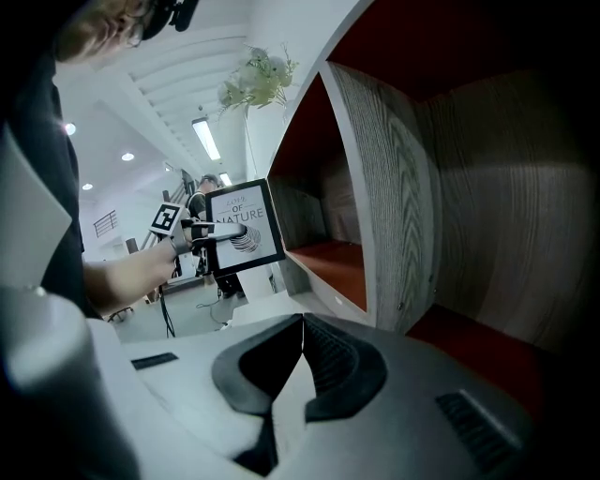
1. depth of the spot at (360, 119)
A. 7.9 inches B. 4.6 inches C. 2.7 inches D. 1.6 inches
C.
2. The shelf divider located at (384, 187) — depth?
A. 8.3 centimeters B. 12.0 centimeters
A.
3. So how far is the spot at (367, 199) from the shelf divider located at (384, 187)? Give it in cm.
1.9 centimeters.
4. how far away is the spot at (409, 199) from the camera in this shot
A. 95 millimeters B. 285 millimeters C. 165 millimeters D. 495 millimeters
A.
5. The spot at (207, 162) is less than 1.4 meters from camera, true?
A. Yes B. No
B.
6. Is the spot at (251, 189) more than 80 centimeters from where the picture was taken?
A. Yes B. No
B.
